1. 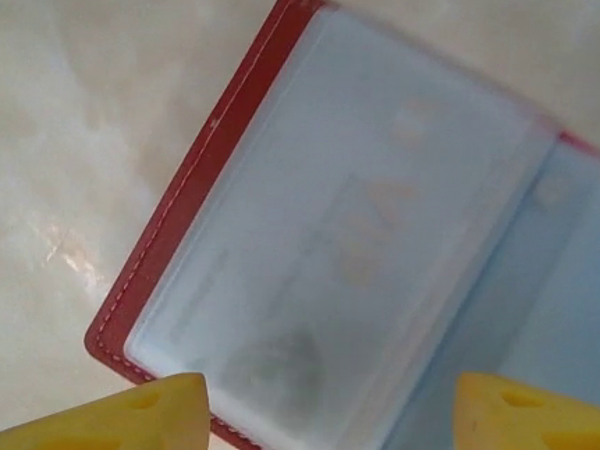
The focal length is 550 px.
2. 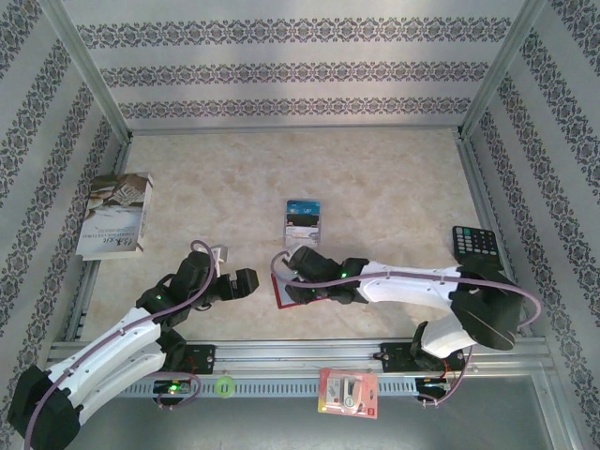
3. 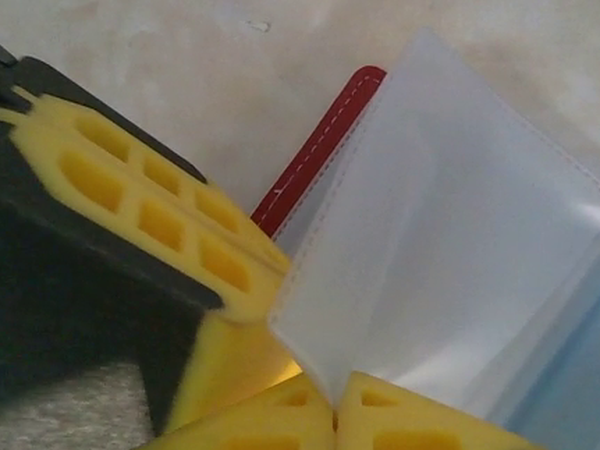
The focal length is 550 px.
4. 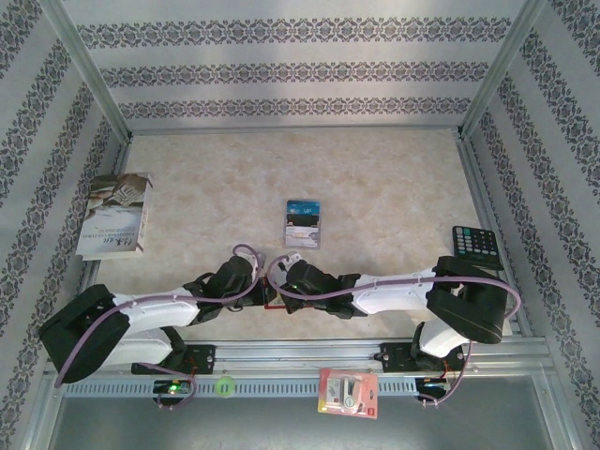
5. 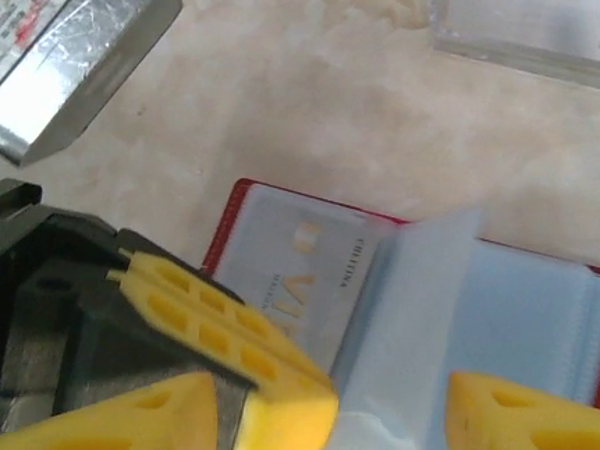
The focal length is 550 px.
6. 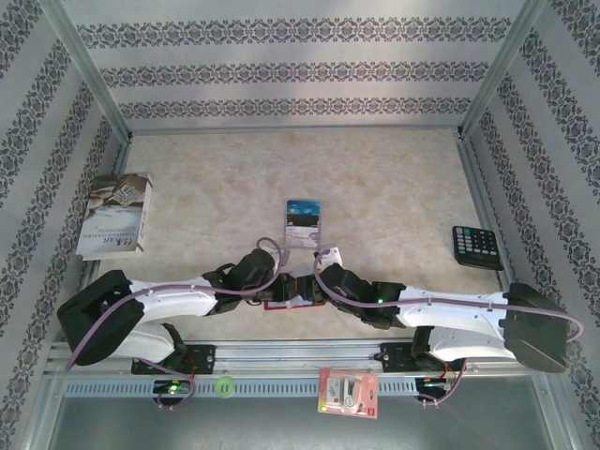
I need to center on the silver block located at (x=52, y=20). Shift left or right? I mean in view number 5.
Left.

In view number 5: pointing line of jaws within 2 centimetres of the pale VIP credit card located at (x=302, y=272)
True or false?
False.

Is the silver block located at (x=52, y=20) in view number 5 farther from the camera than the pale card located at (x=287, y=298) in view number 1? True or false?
False.

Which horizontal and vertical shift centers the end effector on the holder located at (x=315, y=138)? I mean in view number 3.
0.4 centimetres to the left, then 2.3 centimetres up.

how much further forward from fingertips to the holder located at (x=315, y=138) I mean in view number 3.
Approx. 6.5 centimetres.

